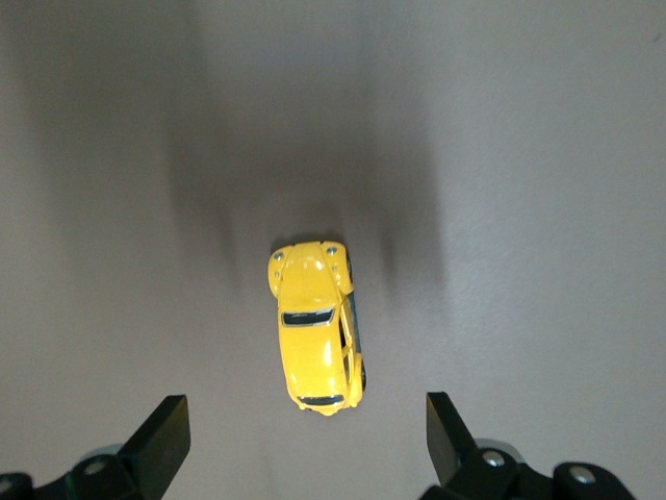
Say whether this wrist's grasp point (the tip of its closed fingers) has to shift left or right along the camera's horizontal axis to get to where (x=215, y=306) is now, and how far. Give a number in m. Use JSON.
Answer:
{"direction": "left", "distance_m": 0.066}

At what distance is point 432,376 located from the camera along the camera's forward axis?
24.5 cm

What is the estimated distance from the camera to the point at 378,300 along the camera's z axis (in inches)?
9.48

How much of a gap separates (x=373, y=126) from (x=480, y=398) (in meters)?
0.173

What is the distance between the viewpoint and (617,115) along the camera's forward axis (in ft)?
0.672

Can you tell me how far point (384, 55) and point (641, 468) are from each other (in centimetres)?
28.1

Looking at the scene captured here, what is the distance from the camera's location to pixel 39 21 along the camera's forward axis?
0.238 metres

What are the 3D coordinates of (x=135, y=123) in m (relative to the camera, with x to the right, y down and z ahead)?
(-0.121, -0.078, 0.242)

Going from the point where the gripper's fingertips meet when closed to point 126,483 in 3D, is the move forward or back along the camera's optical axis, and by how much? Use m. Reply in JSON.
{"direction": "back", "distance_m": 0.071}

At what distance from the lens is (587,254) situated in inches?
8.62

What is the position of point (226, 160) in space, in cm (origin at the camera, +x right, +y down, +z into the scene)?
(-6.5, -5.4, 23.9)

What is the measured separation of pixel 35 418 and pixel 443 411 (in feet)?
1.012

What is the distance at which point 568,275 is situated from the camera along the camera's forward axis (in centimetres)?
22.2

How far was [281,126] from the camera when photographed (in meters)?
0.231

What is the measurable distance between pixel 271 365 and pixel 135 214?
0.128m

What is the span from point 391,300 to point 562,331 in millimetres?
98

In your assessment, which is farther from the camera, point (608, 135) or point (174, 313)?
point (174, 313)

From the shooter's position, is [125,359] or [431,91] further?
[125,359]

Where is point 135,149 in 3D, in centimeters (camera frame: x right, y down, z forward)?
(-12.2, -6.3, 24.5)

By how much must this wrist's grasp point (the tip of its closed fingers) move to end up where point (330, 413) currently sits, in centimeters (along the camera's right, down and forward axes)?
(0.8, 2.9, 5.7)

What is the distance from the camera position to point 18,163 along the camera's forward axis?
0.257 metres

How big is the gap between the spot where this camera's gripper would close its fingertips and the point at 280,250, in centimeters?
8.3

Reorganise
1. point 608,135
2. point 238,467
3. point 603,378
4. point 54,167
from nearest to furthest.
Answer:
1. point 608,135
2. point 603,378
3. point 54,167
4. point 238,467

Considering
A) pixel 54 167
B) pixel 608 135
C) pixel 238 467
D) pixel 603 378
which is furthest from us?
pixel 238 467

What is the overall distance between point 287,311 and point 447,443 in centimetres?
10.6

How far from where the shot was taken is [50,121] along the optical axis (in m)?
0.249
